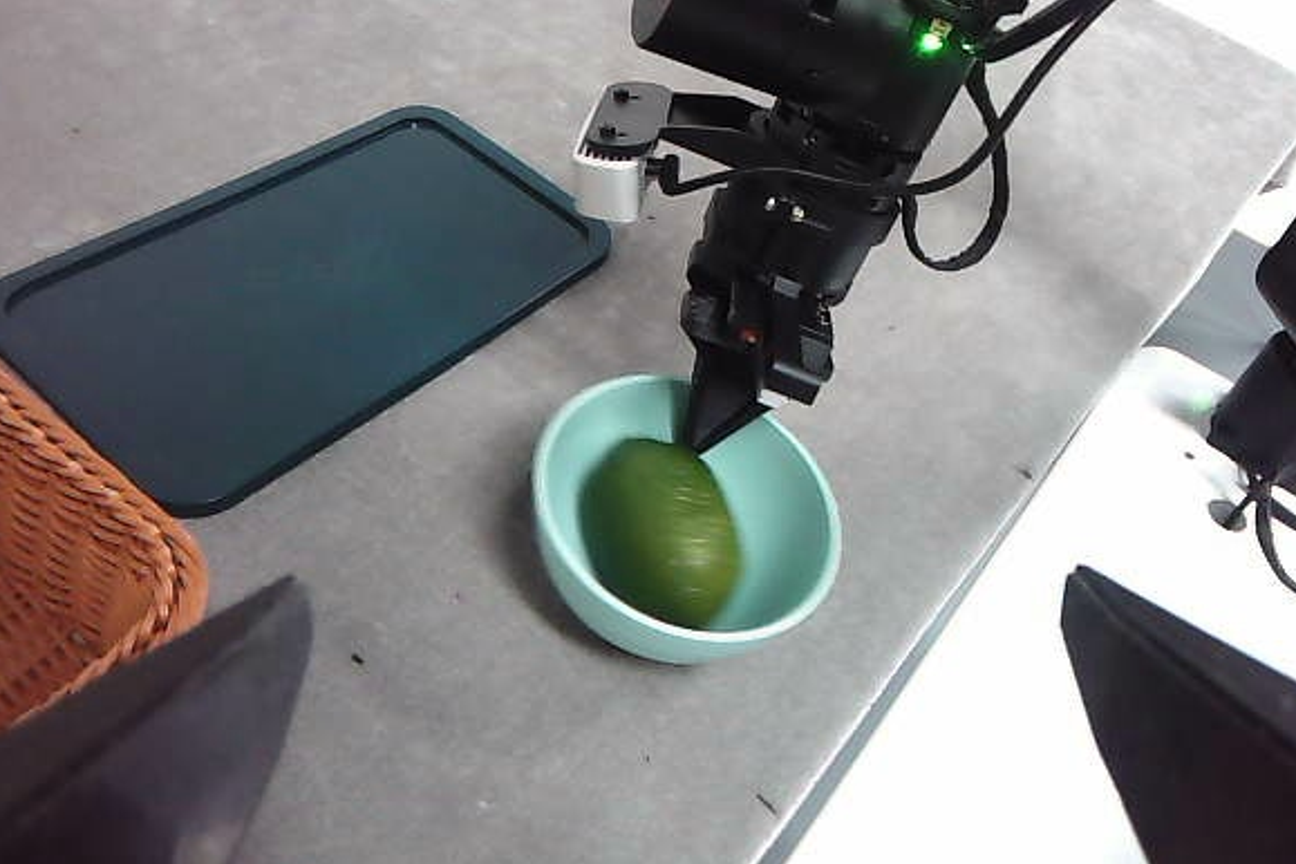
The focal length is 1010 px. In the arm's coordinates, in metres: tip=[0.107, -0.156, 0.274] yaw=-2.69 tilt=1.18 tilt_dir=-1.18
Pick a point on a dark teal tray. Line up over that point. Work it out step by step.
Dark teal tray: at (213, 341)
Where the gripper would land: below the picture
Error right in the picture ≈ -0.184 m
Error up in the picture ≈ 0.271 m
Picture right, in the arm's axes = (cos(yaw), sin(yaw)) = (cos(-2.69), sin(-2.69)) = (-0.900, -0.436)
Picture up, in the arm's axes = (-sin(yaw), cos(yaw)) = (0.436, -0.900)
Move = error right · picture right + error up · picture up = -0.184 · (-0.900, -0.436) + 0.271 · (0.436, -0.900) = (0.284, -0.164) m
New position = tip + move = (0.107, -0.156) + (0.284, -0.164) = (0.391, -0.320) m
Length of the move = √(0.284² + (-0.164)²) = 0.328 m
Lined up to begin with (within 0.02 m)? 0.328 ≥ 0.02, so no
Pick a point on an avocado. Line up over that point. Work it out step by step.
Avocado: at (661, 538)
Where the gripper would land: below the picture
Error right in the picture ≈ 0.020 m
Error up in the picture ≈ 0.162 m
Picture right, in the arm's axes = (cos(yaw), sin(yaw)) = (cos(-2.69), sin(-2.69)) = (-0.900, -0.436)
Picture up, in the arm's axes = (-sin(yaw), cos(yaw)) = (0.436, -0.900)
Move = error right · picture right + error up · picture up = 0.020 · (-0.900, -0.436) + 0.162 · (0.436, -0.900) = (0.053, -0.155) m
New position = tip + move = (0.107, -0.156) + (0.053, -0.155) = (0.160, -0.311) m
Length of the move = √(0.053² + (-0.155)²) = 0.164 m
Lined up to begin with (within 0.02 m)? 0.164 ≥ 0.02, so no
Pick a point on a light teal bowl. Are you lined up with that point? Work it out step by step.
Light teal bowl: at (775, 489)
Where the gripper would land: below the picture
Error right in the picture ≈ 0.067 m
Error up in the picture ≈ 0.198 m
Picture right, in the arm's axes = (cos(yaw), sin(yaw)) = (cos(-2.69), sin(-2.69)) = (-0.900, -0.436)
Picture up, in the arm's axes = (-sin(yaw), cos(yaw)) = (0.436, -0.900)
Move = error right · picture right + error up · picture up = 0.067 · (-0.900, -0.436) + 0.198 · (0.436, -0.900) = (0.026, -0.207) m
New position = tip + move = (0.107, -0.156) + (0.026, -0.207) = (0.133, -0.363) m
Length of the move = √(0.026² + (-0.207)²) = 0.209 m
Lined up (within 0.02 m)? 0.209 ≥ 0.02, so no
